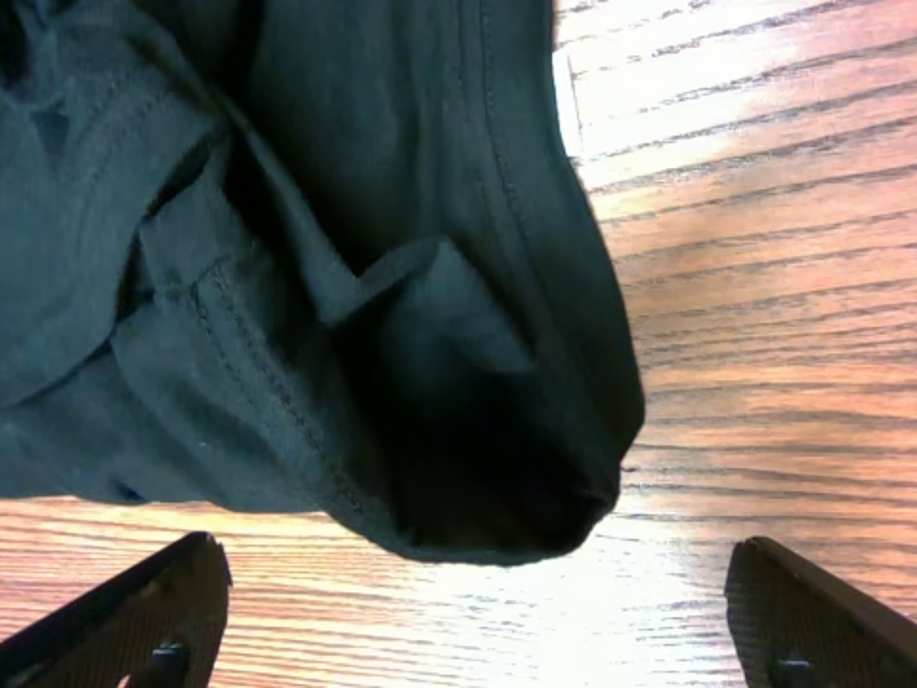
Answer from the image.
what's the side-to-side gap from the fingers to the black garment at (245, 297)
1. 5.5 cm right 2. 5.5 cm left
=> 2. 5.5 cm left
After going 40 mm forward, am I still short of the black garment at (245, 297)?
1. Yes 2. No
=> 1. Yes
